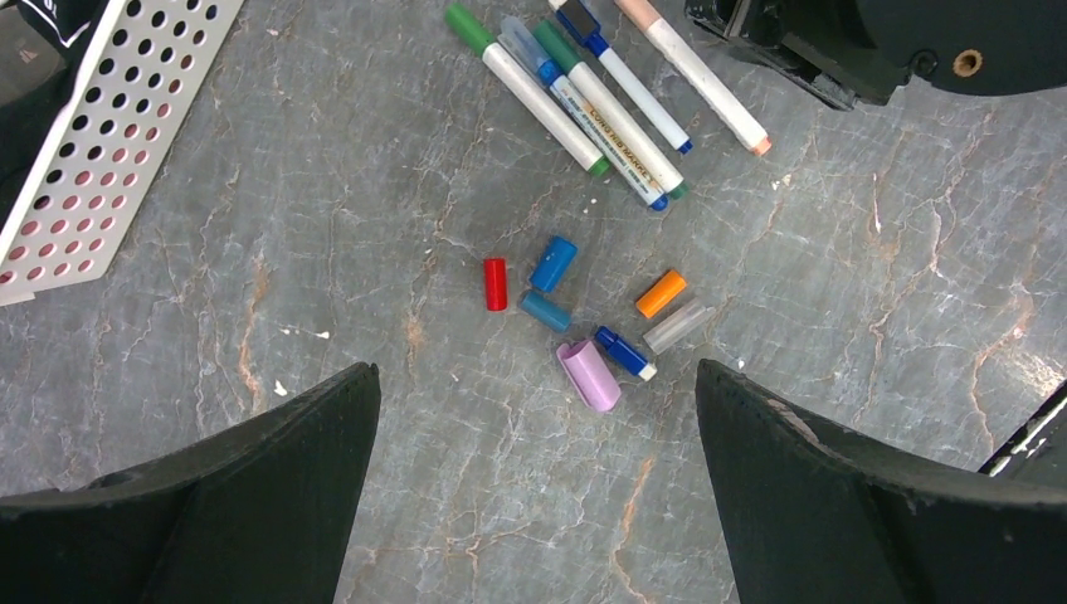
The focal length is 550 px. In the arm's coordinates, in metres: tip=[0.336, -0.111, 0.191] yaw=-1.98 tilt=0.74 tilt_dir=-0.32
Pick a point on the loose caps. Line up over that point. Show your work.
Loose caps: pixel (553, 264)
Going straight down, the gripper lands at: (563, 292)
Gap right in the image: about -0.005 m
Gap up in the image: about 0.017 m
Image right, in the arm's axes = (cos(yaw), sin(yaw)) = (cos(-1.98), sin(-1.98)) = (-0.398, -0.917)
Image up, in the arm's axes = (-sin(yaw), cos(yaw)) = (0.917, -0.398)
Move = gap right * image right + gap up * image up = -0.005 * (-0.398, -0.917) + 0.017 * (0.917, -0.398) = (0.018, -0.002) m
Goal = tip + move = (0.336, -0.111) + (0.018, -0.002) = (0.354, -0.113) m
Length of the move = sqrt(0.018^2 + (-0.002)^2) = 0.018 m
Lined up before moving (within 0.02 m)? 0.018 < 0.02, so yes
